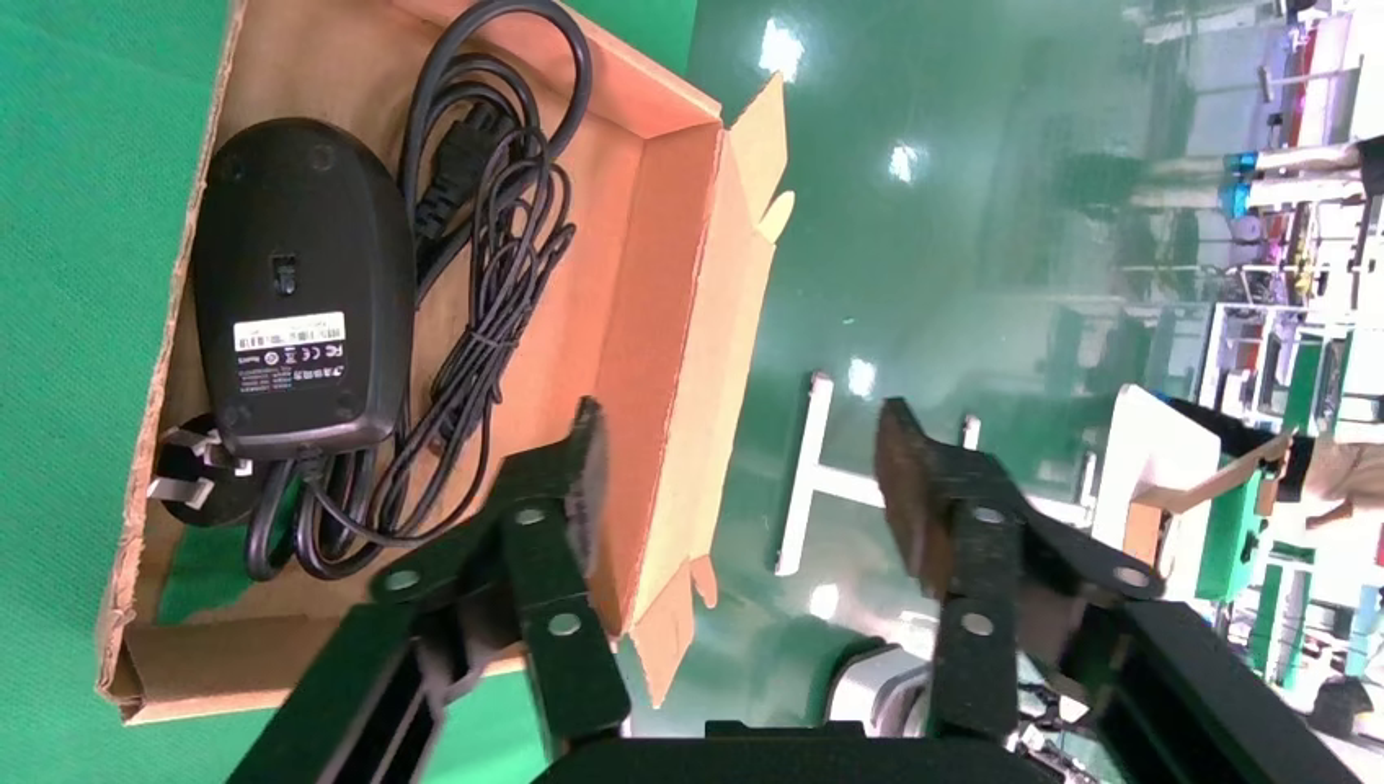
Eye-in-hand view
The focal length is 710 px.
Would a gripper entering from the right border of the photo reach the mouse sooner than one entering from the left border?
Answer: no
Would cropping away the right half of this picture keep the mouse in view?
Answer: yes
